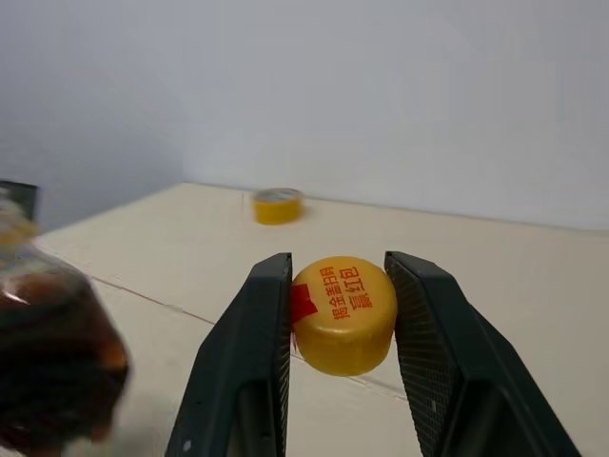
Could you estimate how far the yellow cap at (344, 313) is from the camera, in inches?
About 3.2 in.
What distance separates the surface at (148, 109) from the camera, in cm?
About 83.3 cm.
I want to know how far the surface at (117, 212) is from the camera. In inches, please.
About 30.7 in.
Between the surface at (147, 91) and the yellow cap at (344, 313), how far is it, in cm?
About 87.9 cm.
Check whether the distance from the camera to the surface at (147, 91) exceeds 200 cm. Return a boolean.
False
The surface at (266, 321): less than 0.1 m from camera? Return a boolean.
True
